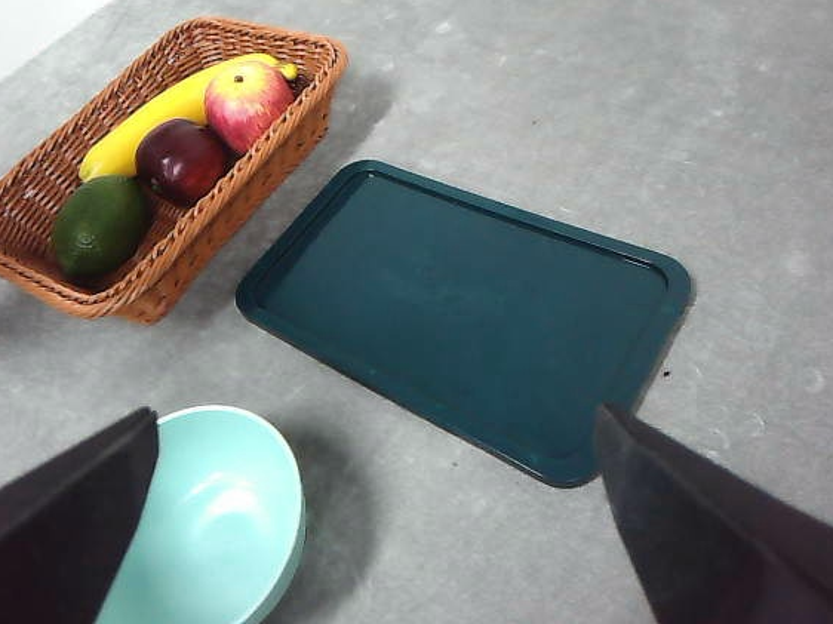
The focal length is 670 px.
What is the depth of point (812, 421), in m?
0.343
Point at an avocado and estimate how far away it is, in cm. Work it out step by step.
Location: (97, 224)
Opposite edges: (59, 266), (140, 186)
Size in pixels = sqrt((140 - 59)**2 + (266 - 186)**2) = 114 px
Real size ~ 8.2 cm
Depth = focal length * real size / size in pixels = 670 * 8.2 / 114 = 48.2 cm
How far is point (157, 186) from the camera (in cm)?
50.1
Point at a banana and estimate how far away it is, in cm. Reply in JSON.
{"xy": [165, 113], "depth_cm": 54.5}
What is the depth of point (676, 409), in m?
0.361
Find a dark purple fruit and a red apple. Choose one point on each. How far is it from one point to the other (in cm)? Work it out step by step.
Dark purple fruit: pixel (184, 159), depth ~ 49.0 cm
Red apple: pixel (246, 103), depth ~ 49.9 cm
Gap in the image plane ~ 6.2 cm
Depth gap = 49.9 - 49.0 = 0.9 cm
Total distance = sqrt(gap in the image plane**2 + depth gap**2) = sqrt(6.2**2 + 0.9**2) = 6.3 cm
